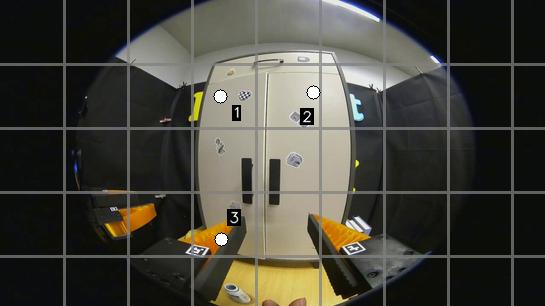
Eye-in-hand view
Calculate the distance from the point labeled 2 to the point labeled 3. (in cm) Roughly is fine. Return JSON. {"result_cm": 45}
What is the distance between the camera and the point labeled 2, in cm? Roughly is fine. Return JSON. {"result_cm": 37}
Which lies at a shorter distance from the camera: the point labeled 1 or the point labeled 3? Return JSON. {"result": "point labeled 3"}
